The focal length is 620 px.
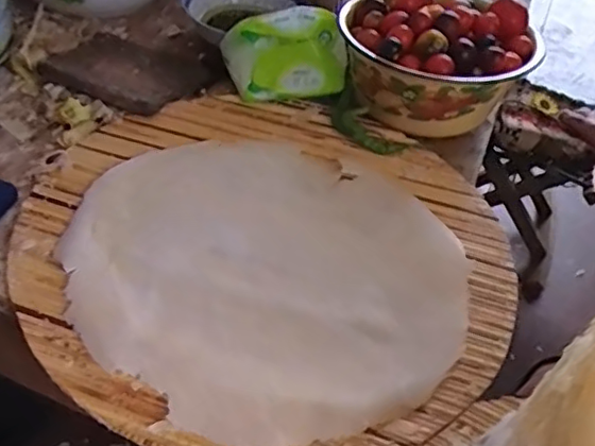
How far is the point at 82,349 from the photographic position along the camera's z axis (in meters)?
0.475

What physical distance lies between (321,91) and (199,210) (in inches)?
11.04

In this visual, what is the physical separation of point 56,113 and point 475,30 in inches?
19.18

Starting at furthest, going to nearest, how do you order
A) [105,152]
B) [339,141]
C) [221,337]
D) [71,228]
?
[339,141] → [105,152] → [71,228] → [221,337]

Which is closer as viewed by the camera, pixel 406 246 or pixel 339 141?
pixel 406 246

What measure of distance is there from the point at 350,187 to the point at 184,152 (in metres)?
0.179

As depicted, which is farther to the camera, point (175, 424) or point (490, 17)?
point (490, 17)

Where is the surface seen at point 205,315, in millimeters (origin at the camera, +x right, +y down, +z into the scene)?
(-77, 78, 511)

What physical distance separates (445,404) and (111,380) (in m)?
0.257

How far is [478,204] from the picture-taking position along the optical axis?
671 mm

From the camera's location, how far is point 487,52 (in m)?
0.702

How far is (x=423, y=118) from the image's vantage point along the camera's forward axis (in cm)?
73.3

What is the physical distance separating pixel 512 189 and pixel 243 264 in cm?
90.3

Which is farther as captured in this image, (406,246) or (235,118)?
(235,118)

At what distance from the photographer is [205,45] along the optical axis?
2.886 feet

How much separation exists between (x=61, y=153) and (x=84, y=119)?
80 mm

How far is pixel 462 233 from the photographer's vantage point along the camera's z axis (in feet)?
2.070

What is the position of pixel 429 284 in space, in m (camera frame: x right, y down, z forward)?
(0.116, 0.054, 0.559)

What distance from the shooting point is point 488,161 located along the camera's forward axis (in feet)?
4.311

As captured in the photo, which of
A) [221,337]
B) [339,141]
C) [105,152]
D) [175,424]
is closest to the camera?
[175,424]

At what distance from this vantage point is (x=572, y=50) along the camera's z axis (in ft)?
7.366

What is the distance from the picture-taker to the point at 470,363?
0.512 metres

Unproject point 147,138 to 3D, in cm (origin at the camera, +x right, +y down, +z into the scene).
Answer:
(-16.8, -9.4, 68.2)
